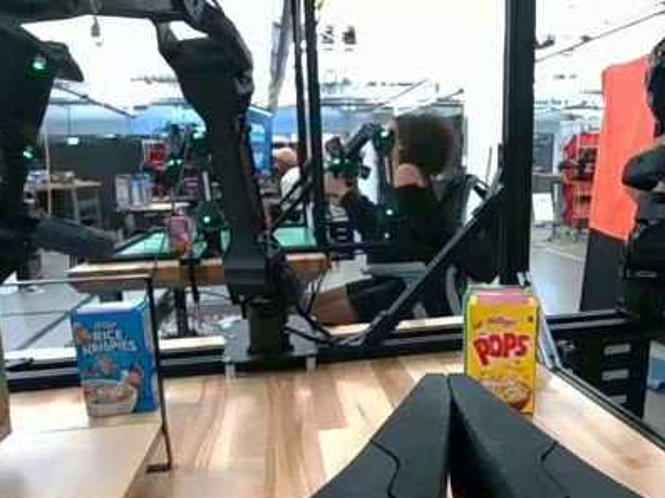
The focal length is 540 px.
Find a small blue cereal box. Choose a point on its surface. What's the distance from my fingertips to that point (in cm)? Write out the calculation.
Where the fingertips would meet: pixel (452, 401), depth ≈ 11.0 cm
Small blue cereal box: pixel (109, 326), depth ≈ 48.5 cm
Forward = object depth - fingertip depth = 48.5 - 11.0 = 37.5 cm
Right of the fingertips ≈ -27.3 cm
Down from the fingertips ≈ -0.1 cm
Total distance = √(forward² + right² + down²) = √(37.5² + (-27.3)² + (-0.1)²) = 46.4 cm
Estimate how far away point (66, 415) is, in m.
0.612
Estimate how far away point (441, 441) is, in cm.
7.5
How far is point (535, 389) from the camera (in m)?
0.665
